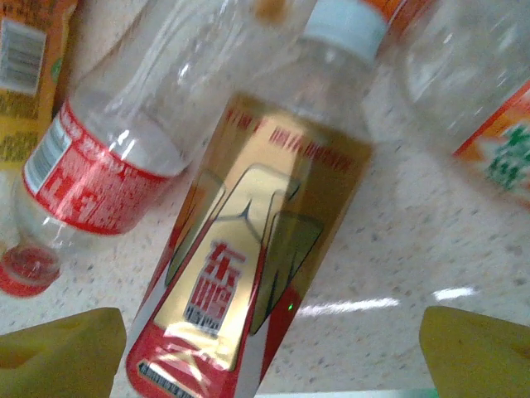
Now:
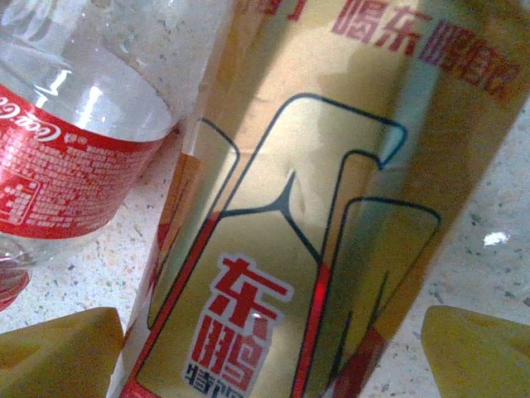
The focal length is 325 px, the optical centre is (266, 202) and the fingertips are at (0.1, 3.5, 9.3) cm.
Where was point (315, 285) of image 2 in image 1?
[259, 256]
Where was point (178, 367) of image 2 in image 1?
[181, 309]
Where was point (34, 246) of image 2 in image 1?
[83, 239]
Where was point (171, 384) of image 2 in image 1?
[176, 320]
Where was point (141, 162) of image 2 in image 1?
[162, 188]
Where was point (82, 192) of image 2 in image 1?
[125, 205]
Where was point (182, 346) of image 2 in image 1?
[185, 295]
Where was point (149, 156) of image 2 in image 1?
[166, 185]
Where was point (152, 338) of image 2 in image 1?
[167, 293]
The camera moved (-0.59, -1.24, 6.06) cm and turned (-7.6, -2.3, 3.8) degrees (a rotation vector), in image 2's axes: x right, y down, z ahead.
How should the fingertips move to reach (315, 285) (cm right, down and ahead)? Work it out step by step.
Match in image 1: (259, 256)
Lens distortion: small
With the camera's turn undone = (259, 256) rotated by (7.6, 2.3, -3.8) degrees = (274, 212)
Parallax in y = 212 - 285 = -73 px
Pixels from centre = 212 - 202 = 10 px
Depth = (focal length × move down - pixels from centre × move ahead) / parallax = (325 × (-1.24) - 10 × 6.06) / (-73) = (-403 - 60.6) / (-73) = -463.6 / (-73) = 6.4 cm
Right of the camera = (x - centre x) × depth / focal length = (315 - 266) × 6.4 / 325 = 1.0 cm
Down from the camera = (y - centre y) × depth / focal length = (285 - 202) × 6.4 / 325 = 1.6 cm
From the fingertips = (right, down, depth) - fingertips = (1.0, 1.6, 6.4) - (0.1, 3.5, 9.3) = (0.9, -1.9, -2.9) cm
Between the fingers? no
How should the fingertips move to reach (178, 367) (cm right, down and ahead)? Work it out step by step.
Match in image 1: (181, 309)
Lens distortion: small
With the camera's turn undone = (181, 309) rotated by (7.6, 2.3, -3.8) degrees = (203, 267)
Parallax in y = 267 - 367 = -100 px
Pixels from centre = 267 - 202 = 65 px
Depth = (focal length × move down - pixels from centre × move ahead) / parallax = (325 × (-1.24) - 65 × 6.06) / (-100) = (-403 - 393.9) / (-100) = -796.9 / (-100) = 8.0 cm
Right of the camera = (x - centre x) × depth / focal length = (178 - 266) × 8.0 / 325 = -2.2 cm
Down from the camera = (y - centre y) × depth / focal length = (367 - 202) × 8.0 / 325 = 4.1 cm
From the fingertips = (right, down, depth) - fingertips = (-2.2, 4.1, 8.0) - (0.1, 3.5, 9.3) = (-2.3, 0.6, -1.3) cm
Between the fingers? maybe
